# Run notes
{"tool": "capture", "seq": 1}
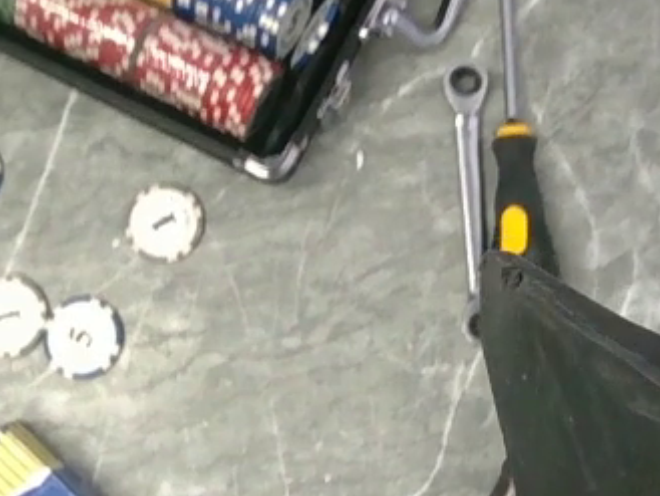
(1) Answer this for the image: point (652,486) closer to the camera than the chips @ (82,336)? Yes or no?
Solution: yes
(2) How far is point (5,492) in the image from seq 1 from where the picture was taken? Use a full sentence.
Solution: The picture puts point (5,492) in the image from seq 1 at a depth of 40.1 cm.
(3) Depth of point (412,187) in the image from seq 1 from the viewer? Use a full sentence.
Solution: The depth of point (412,187) in the image from seq 1 is 43.5 cm.
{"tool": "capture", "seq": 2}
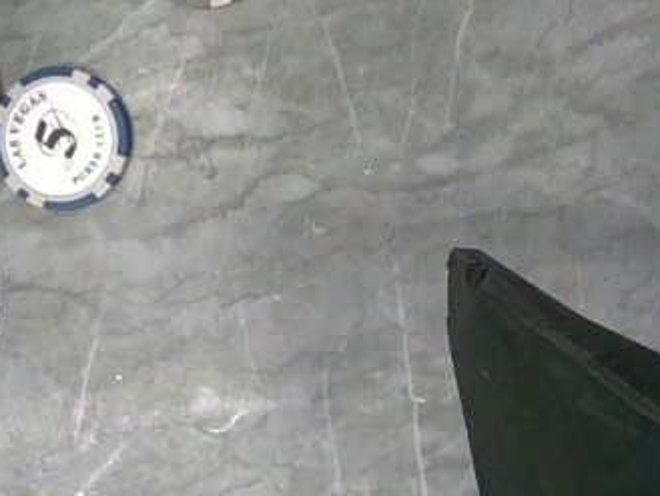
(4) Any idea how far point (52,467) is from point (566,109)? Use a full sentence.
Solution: Point (52,467) and point (566,109) sit about 17.4 cm from each other.
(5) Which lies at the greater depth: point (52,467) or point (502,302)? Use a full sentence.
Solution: Of point (52,467) and point (502,302), the camera is farther from point (52,467).
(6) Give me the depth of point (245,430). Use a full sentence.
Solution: Relative to the camera, point (245,430) sits at a depth of 24.6 cm.
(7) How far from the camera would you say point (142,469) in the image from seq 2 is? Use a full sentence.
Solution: Measured from the camera, point (142,469) in the image from seq 2 is 25.0 cm away.
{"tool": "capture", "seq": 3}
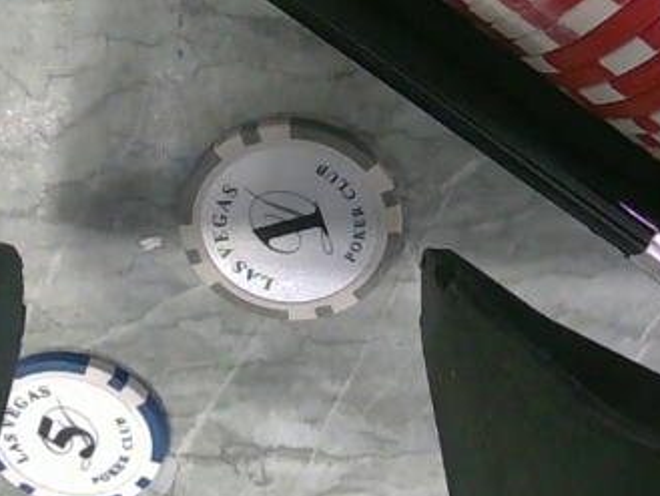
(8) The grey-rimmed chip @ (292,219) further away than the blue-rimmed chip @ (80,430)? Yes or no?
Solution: no
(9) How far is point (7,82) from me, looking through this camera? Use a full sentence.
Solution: From the lens, point (7,82) is about 14.6 cm away.
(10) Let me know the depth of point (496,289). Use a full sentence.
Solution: Point (496,289) has a depth from the camera of 12.4 cm.
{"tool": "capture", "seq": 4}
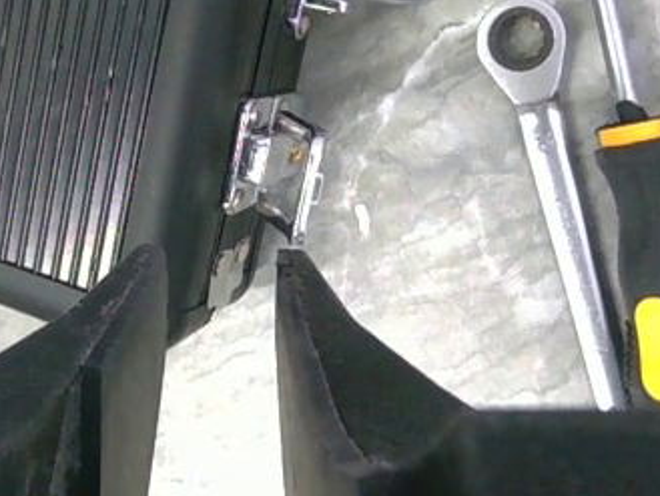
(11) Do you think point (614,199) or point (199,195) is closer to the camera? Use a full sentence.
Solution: When point (614,199) and point (199,195) are compared by distance to the camera, the closer is point (199,195).
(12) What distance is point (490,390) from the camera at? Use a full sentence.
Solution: The estimated depth of point (490,390) from the camera is 25.0 cm.
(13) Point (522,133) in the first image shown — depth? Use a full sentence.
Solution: Measured from the camera, point (522,133) in the first image shown is 41.8 cm away.
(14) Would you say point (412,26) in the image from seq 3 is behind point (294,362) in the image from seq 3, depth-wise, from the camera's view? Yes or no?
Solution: no
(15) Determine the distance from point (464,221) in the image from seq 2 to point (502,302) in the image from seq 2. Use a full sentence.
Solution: The actual distance between point (464,221) in the image from seq 2 and point (502,302) in the image from seq 2 is close to 11.4 cm.
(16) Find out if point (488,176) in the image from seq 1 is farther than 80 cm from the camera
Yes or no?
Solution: no
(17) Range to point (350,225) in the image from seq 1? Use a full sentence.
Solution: Along the camera's viewing axis, point (350,225) in the image from seq 1 is 43.4 cm out.
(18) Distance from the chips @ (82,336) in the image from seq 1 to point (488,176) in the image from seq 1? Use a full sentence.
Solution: In the real scene, point (488,176) in the image from seq 1 and the chips @ (82,336) in the image from seq 1 are separated by 21.5 cm, point to point.
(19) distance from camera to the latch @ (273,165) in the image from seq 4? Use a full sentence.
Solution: The distance between the lens and the latch @ (273,165) in the image from seq 4 is 21.4 cm.
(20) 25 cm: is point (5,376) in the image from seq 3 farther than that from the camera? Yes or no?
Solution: no
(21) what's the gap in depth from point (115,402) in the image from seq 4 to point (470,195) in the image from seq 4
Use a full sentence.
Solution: Measured from the camera, point (470,195) in the image from seq 4 sits behind point (115,402) in the image from seq 4 by 14.6 cm.
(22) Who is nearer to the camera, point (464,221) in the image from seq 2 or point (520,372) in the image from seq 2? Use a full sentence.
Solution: Depth-wise, of point (464,221) in the image from seq 2 and point (520,372) in the image from seq 2, the nearer is point (520,372) in the image from seq 2.
